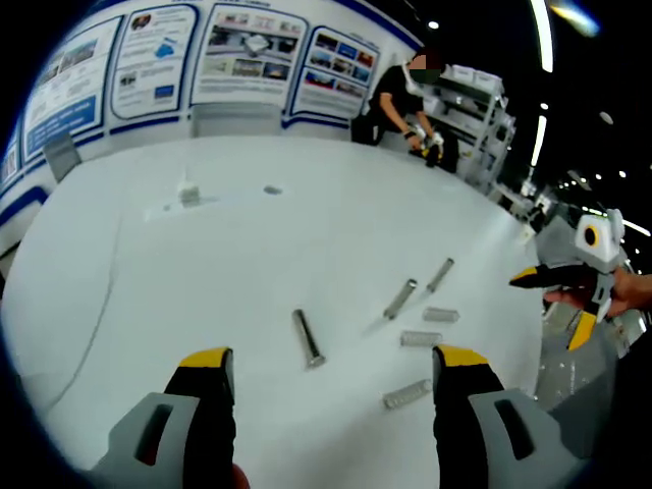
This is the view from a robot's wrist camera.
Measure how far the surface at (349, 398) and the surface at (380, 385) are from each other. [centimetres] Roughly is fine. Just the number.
3
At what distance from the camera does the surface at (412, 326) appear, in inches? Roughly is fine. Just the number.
9
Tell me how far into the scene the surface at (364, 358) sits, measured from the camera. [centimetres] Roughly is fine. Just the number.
19
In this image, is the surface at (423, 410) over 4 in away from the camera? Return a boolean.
True
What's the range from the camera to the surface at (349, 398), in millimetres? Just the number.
155
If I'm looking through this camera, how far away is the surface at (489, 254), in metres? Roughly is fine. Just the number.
0.47
